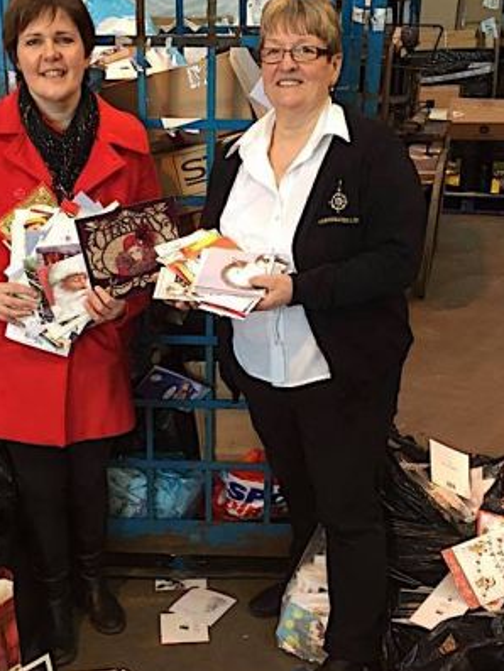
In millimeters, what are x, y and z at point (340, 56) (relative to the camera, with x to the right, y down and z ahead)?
(162, -514, 1743)

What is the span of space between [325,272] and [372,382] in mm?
274

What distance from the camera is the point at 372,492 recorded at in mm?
1932

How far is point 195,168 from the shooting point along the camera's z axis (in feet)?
7.41

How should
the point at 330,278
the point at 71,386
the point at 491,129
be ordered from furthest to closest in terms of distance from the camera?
the point at 491,129 > the point at 71,386 > the point at 330,278

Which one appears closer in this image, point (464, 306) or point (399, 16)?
point (464, 306)

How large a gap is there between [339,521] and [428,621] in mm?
301

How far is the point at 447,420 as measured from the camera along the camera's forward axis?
3554 millimetres

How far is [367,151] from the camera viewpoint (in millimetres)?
1718

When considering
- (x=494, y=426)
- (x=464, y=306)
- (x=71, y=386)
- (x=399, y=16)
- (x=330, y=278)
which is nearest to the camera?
(x=330, y=278)

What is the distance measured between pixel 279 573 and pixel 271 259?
1125 mm

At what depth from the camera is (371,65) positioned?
2.21 metres

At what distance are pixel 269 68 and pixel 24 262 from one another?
613 millimetres

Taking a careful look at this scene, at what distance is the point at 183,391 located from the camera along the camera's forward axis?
7.89 ft

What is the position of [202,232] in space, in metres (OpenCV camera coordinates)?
(-0.10, -0.20, 1.81)

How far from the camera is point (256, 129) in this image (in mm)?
1829

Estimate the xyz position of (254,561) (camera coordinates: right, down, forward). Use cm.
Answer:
(1, 63, 254)

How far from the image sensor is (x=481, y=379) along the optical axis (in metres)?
3.97

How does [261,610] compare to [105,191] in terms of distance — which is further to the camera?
[261,610]

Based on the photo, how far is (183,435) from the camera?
2.47 meters

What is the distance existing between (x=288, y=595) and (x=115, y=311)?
82 centimetres

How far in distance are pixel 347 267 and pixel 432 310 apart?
3240mm

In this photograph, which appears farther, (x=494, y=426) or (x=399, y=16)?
(x=399, y=16)
